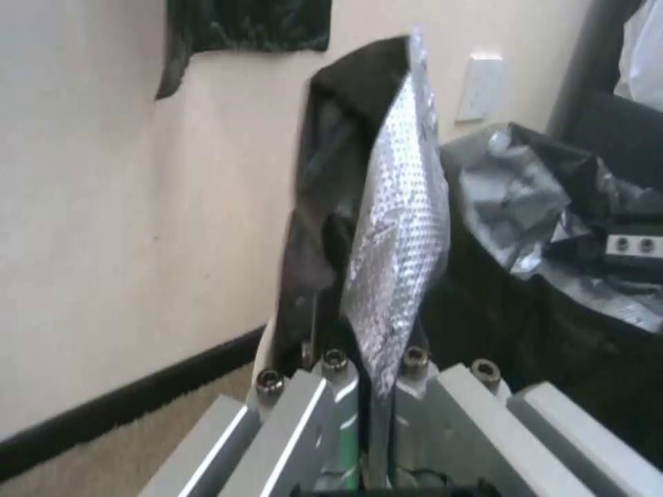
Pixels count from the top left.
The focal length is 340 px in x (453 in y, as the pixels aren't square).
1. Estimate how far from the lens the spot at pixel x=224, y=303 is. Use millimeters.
518mm
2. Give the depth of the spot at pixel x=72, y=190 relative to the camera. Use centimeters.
34.1cm
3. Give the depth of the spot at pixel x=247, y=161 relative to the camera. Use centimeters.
43.3cm
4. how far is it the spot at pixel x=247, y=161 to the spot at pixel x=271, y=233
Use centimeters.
10.2cm
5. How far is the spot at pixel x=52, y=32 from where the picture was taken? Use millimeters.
279mm
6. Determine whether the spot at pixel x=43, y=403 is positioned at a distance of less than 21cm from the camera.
No
